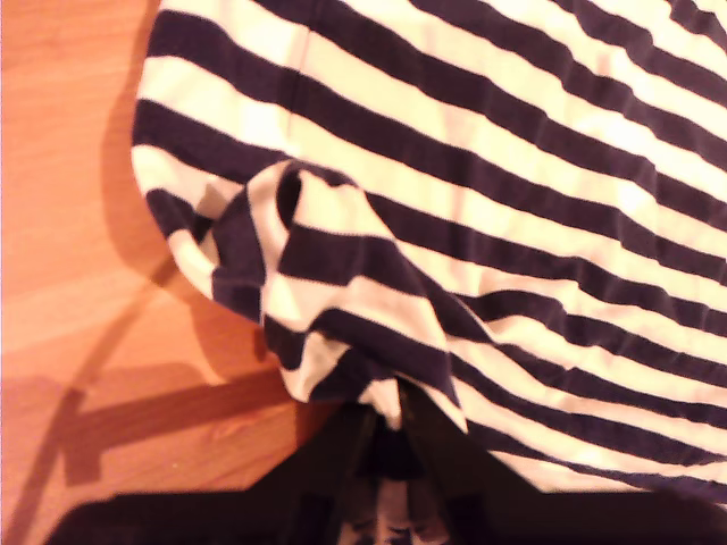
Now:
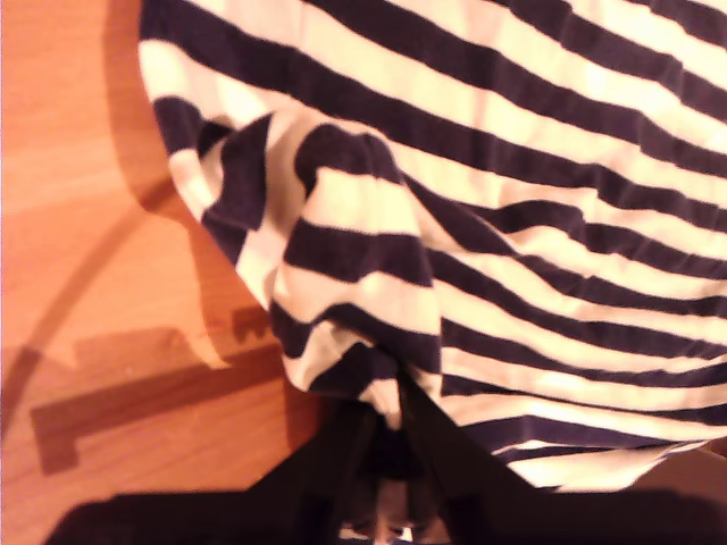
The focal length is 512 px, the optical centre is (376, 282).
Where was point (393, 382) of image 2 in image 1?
moved
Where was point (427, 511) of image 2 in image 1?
on the gripper
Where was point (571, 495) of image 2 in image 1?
on the gripper
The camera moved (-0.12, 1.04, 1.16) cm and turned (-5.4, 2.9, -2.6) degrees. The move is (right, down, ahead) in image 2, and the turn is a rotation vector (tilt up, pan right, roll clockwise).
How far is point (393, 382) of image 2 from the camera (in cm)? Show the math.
In image 1: it moved, so can't triangulate
Depth ≈ 11.9 cm
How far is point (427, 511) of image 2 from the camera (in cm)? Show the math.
In image 1: it moves with the camera, so can't triangulate
Depth ≈ 9.1 cm
